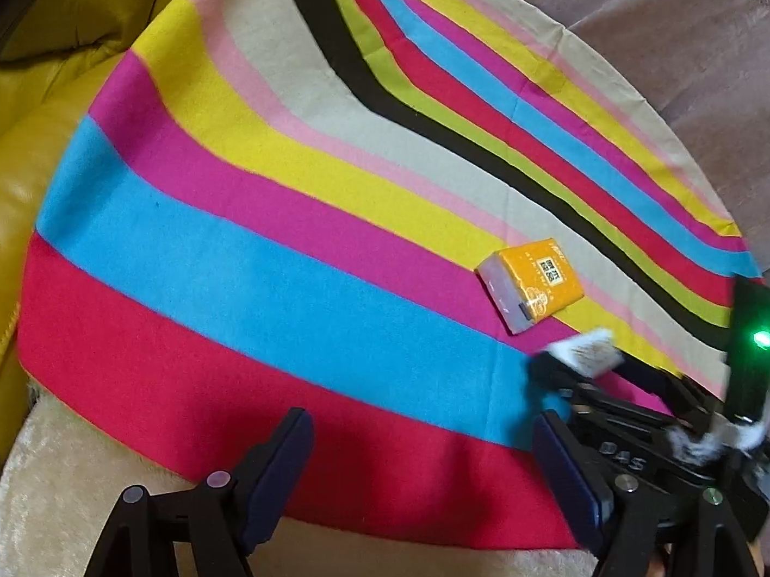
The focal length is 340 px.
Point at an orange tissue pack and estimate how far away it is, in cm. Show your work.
Position in the image: (536, 283)
Endpoints: (510, 246), (549, 315)
Size in pixels = sqrt((549 - 510)^2 + (315 - 246)^2) = 79 px
True size: about 5.1 cm
Distance from the camera = focal length * true size / size in pixels = 340 * 5.1 / 79 = 21.9 cm
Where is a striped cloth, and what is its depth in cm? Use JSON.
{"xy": [264, 218], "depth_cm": 17.0}
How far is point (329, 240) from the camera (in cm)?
18.4
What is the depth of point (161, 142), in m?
0.137
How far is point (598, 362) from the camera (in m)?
0.197
